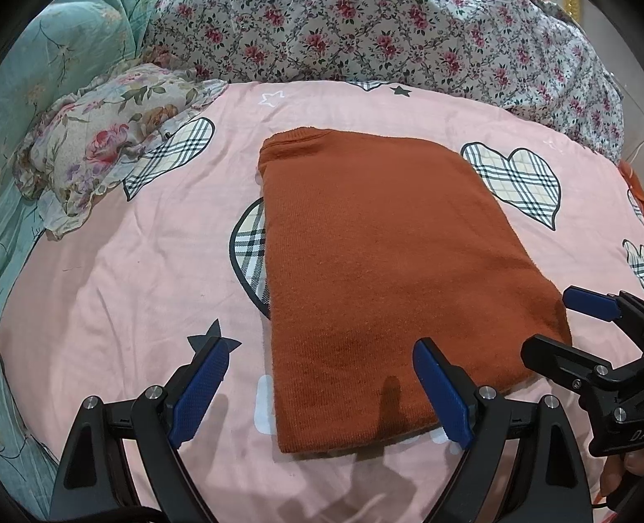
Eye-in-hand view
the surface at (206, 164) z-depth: 0.323 m
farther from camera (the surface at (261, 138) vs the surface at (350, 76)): The surface at (350, 76)
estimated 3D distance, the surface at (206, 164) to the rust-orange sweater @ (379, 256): 0.289 m
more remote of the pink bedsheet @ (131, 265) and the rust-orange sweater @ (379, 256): The pink bedsheet
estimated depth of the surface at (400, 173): 0.240 m
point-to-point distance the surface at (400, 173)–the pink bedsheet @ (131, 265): 0.303 m
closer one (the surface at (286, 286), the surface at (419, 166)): The surface at (286, 286)
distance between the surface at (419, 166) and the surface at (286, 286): 0.191 m
